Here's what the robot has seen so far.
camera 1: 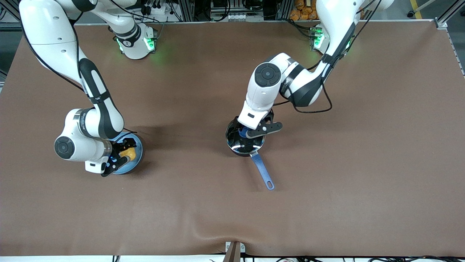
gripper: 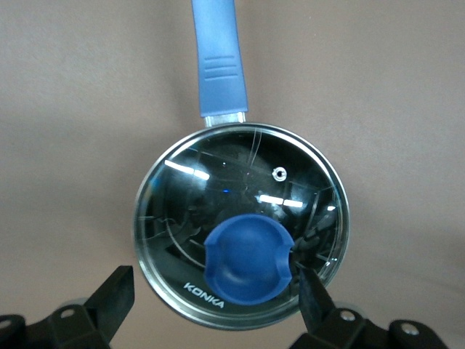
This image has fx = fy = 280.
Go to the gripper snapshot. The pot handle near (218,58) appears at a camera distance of 199 millimeters.
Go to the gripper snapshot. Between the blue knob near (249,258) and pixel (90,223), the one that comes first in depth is the blue knob near (249,258).
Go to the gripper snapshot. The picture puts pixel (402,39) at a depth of 295 millimeters.
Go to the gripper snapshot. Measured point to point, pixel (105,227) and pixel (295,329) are 249 millimeters apart.
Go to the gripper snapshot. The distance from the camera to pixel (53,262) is 302 millimeters.
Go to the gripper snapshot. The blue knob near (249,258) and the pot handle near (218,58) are 139 millimeters apart.
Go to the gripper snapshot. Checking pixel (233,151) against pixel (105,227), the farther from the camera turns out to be pixel (105,227).
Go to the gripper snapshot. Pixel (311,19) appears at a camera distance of 286 millimeters.
